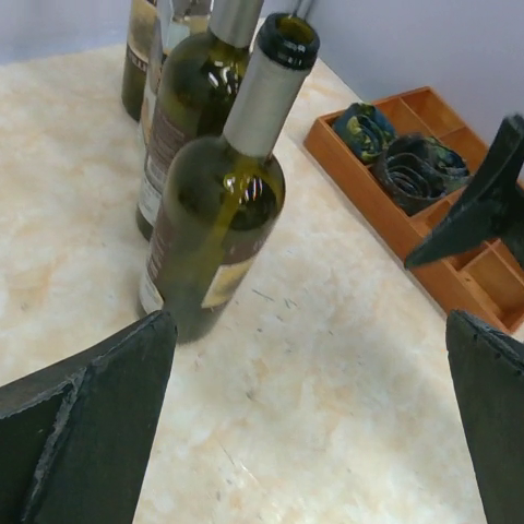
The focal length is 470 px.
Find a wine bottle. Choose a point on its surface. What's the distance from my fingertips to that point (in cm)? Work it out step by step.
Where the fingertips would meet: at (309, 323), depth ≈ 14.9 cm
Wine bottle: at (225, 182), depth ≈ 26.5 cm
Forward = object depth - fingertip depth = 26.5 - 14.9 = 11.6 cm
Right of the fingertips ≈ -4.7 cm
Down from the fingertips ≈ -6.4 cm
Distance = sqrt(forward^2 + right^2 + down^2) = sqrt(11.6^2 + (-4.7)^2 + (-6.4)^2) = 14.1 cm
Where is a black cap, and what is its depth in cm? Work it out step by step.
Pixel: (286, 38)
Opposite edges: (261, 26), (317, 54)
Apparent size = sqrt((317 - 261)^2 + (54 - 26)^2) = 63 px
Actual size ≈ 2.7 cm
Distance from the camera = focal length * actual size / apparent size = 470 * 2.7 / 63 = 20.1 cm
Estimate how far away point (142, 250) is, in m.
0.45
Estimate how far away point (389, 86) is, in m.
0.79
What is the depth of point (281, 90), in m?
0.22
